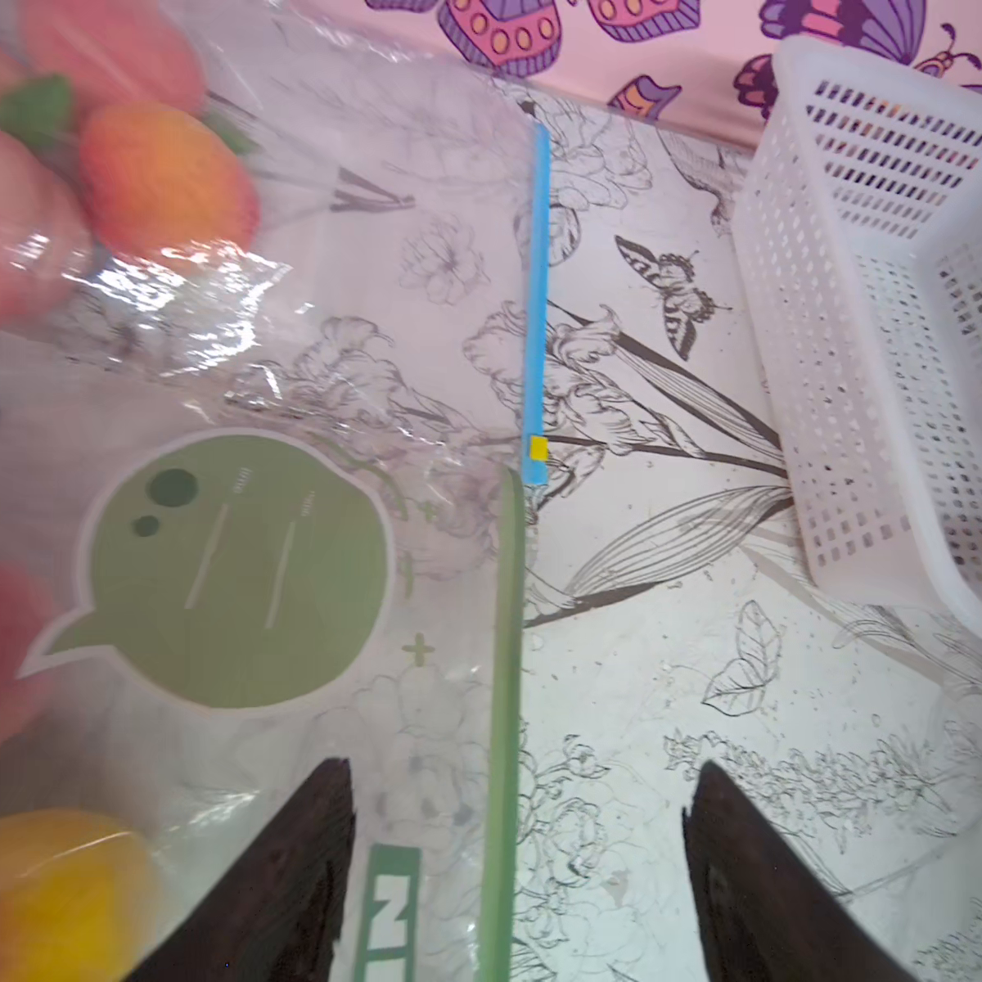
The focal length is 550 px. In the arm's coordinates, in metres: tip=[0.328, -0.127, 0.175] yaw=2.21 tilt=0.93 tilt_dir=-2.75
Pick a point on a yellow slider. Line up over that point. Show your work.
Yellow slider: at (538, 448)
Where the gripper would land: (410, 763)
Offset right in the picture ≈ 0.057 m
Offset up in the picture ≈ 0.147 m
Picture right, in the arm's axes = (cos(yaw), sin(yaw)) = (cos(2.21), sin(2.21)) = (-0.597, 0.803)
Picture up, in the arm's axes = (-sin(yaw), cos(yaw)) = (-0.803, -0.597)
Move = offset right · picture right + offset up · picture up = 0.057 · (-0.597, 0.803) + 0.147 · (-0.803, -0.597) = (-0.152, -0.042) m
New position = tip + move = (0.328, -0.127) + (-0.152, -0.042) = (0.176, -0.169) m
Length of the move = √((-0.152)² + (-0.042)²) = 0.158 m
Lined up before moving (within 0.02 m)? 0.158 ≥ 0.02, so no
